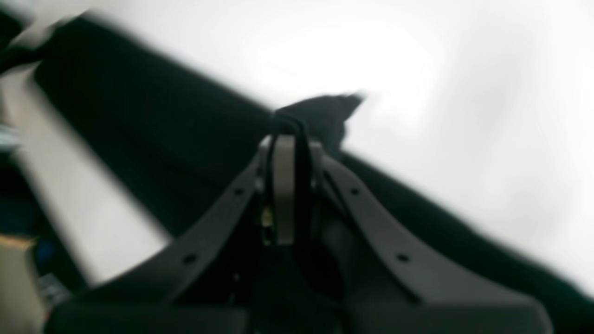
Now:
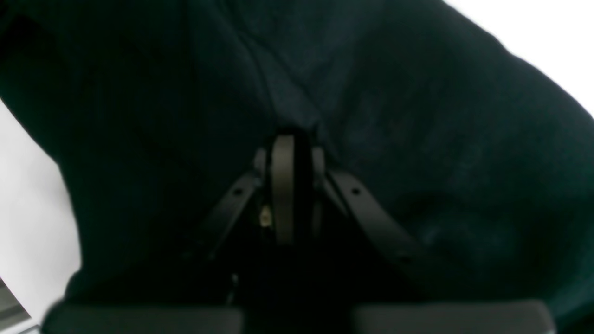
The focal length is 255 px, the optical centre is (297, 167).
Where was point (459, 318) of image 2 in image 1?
on the gripper
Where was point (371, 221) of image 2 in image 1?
on the gripper
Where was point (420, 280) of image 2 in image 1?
on the gripper
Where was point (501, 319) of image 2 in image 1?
on the gripper
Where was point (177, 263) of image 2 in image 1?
on the gripper
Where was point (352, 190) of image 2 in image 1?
on the gripper
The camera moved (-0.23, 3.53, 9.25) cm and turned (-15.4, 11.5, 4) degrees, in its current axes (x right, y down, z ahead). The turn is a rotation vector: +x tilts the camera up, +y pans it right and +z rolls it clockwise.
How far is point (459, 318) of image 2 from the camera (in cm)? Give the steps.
Match in image 1: it moves with the camera, so can't triangulate
Depth by eye ≈ 3.8 cm
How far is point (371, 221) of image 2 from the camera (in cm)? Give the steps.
Match in image 1: it moves with the camera, so can't triangulate
Depth by eye ≈ 6.8 cm
